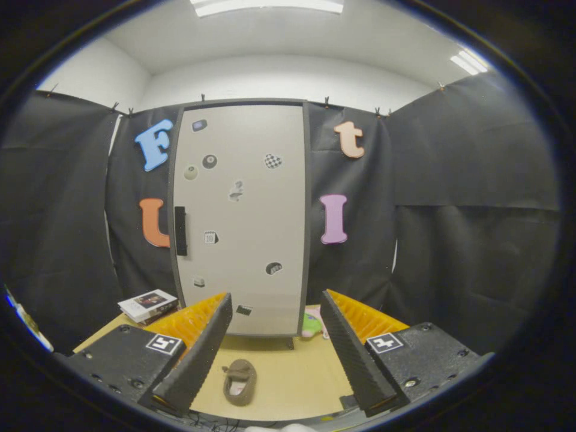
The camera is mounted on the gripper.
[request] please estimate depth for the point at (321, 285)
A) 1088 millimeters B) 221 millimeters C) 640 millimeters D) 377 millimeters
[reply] A) 1088 millimeters
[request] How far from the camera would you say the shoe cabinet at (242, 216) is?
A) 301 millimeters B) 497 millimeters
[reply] B) 497 millimeters
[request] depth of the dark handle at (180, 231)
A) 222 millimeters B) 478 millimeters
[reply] B) 478 millimeters
